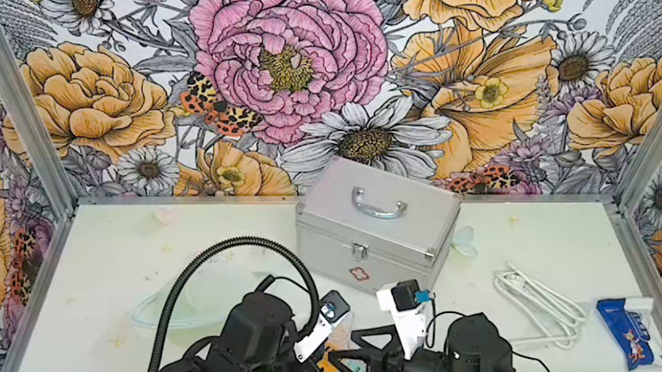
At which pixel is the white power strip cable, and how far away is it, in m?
(558, 319), 1.031 m
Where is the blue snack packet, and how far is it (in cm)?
(630, 330), 99.7 cm
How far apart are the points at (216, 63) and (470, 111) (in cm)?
47.4
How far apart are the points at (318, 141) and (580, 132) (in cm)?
51.4
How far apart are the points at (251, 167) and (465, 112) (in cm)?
43.9
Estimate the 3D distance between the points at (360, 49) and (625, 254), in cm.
65.6
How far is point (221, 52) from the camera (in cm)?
101.6
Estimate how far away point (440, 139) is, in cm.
116.0
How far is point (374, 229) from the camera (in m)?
0.976
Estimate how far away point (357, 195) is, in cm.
102.2
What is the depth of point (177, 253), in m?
1.153
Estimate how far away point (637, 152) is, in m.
1.191
